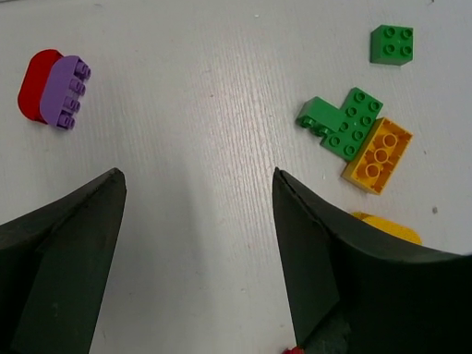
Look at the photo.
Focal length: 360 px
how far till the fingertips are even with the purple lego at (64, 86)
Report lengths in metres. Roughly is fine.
I'd say 0.14 metres.
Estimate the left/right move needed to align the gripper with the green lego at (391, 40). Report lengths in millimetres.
Close to 170 millimetres to the right.
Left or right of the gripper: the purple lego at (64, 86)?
My answer: left.
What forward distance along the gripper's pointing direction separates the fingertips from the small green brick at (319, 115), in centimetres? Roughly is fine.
It's 13 centimetres.
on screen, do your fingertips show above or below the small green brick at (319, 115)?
In the picture, the fingertips are below the small green brick at (319, 115).
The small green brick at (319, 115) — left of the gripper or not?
No
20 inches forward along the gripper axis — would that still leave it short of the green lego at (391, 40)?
No
